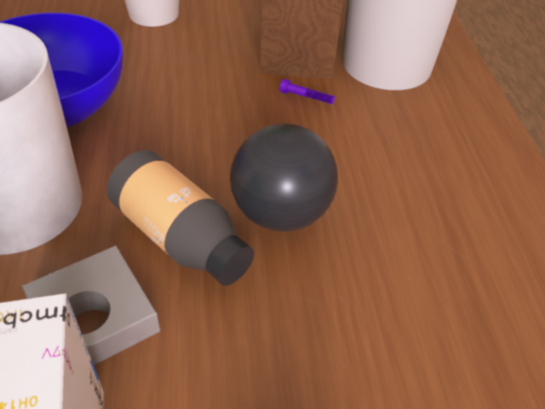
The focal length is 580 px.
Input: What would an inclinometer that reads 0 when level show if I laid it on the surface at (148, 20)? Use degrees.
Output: Around 83°.
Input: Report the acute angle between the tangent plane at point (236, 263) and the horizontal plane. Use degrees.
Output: Around 90°.
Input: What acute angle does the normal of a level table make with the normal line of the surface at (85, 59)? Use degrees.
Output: Around 50°.
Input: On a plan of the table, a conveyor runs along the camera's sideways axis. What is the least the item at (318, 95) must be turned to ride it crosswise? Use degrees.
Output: Around 69°.
